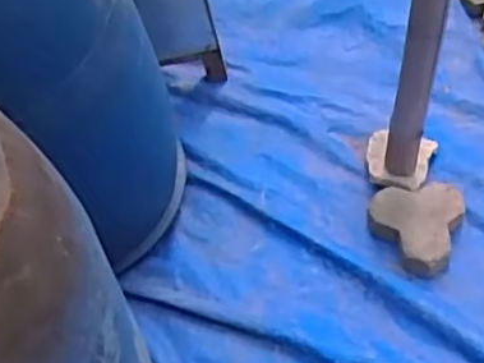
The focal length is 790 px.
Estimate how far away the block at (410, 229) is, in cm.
149.2
